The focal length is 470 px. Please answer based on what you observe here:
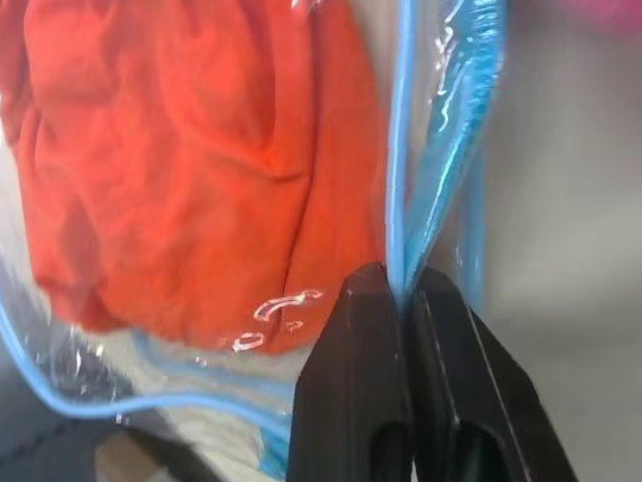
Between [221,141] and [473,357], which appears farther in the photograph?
[221,141]

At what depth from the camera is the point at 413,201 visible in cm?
8.4

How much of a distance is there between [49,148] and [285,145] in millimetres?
115

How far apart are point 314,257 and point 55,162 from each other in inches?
4.78

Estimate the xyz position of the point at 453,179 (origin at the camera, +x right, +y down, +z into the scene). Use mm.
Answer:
(23, -11, 82)

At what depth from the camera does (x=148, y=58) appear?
0.523 feet

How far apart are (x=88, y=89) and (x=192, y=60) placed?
5.6cm

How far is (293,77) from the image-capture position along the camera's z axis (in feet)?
0.412

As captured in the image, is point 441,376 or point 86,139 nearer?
point 441,376

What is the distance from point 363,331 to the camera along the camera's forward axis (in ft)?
0.227

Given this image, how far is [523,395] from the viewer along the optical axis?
0.061 m

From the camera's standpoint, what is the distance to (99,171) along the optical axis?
17.6cm

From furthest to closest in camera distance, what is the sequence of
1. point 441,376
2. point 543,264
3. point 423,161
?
point 543,264 > point 423,161 > point 441,376

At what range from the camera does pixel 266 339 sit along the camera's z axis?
148mm

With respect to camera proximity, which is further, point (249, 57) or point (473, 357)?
point (249, 57)

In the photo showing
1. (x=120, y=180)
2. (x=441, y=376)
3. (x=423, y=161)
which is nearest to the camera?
(x=441, y=376)

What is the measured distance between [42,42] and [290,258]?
5.21 inches

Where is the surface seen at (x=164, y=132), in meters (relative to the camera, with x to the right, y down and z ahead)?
(-0.053, -0.037, 0.161)

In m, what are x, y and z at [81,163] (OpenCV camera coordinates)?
(-0.090, -0.029, 0.179)

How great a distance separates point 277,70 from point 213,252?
0.059 m

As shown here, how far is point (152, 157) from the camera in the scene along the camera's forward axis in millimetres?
165

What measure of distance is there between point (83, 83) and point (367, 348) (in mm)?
161

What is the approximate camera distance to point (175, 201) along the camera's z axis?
0.524ft
